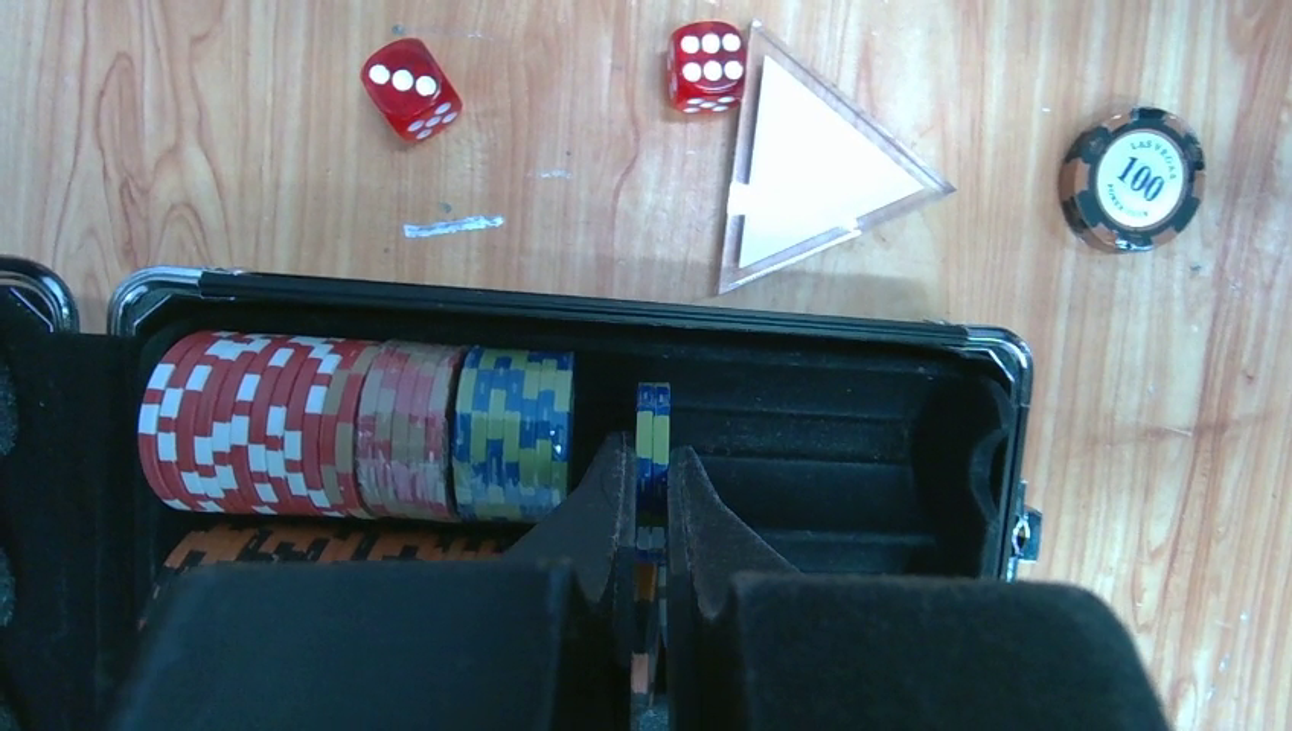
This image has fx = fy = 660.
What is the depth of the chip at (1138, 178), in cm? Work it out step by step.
Real span ≈ 4.1 cm
Edges: (1059, 178), (1204, 178)
Span in pixels = 1204 - 1059 = 145 px
Depth = focal length * real span / span in pixels = 660 * 4.1 / 145 = 18.7 cm
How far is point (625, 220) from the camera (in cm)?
17.8
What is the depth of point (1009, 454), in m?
0.159
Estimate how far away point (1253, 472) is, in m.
0.205
